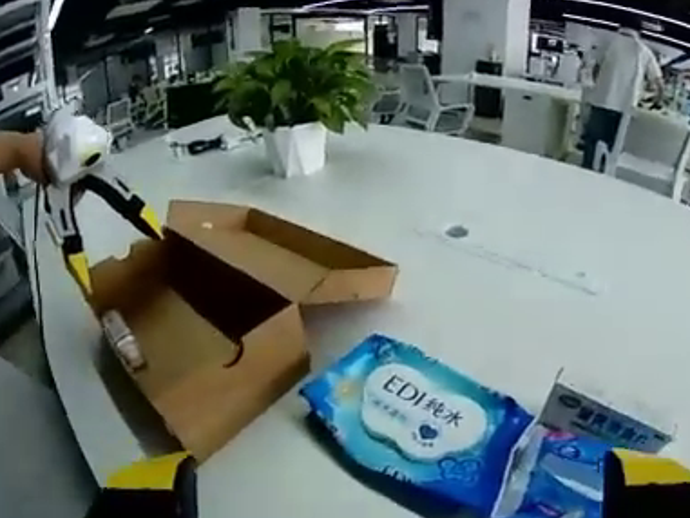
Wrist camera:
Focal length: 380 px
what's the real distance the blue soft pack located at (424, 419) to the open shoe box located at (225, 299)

Roughly 27 centimetres.

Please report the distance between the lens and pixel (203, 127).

Roughly 163 centimetres.

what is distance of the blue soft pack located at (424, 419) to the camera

Roughly 28 centimetres.

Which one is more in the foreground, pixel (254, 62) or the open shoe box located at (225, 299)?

The open shoe box located at (225, 299).

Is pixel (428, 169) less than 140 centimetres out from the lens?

Yes.

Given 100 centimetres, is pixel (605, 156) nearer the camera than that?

No.

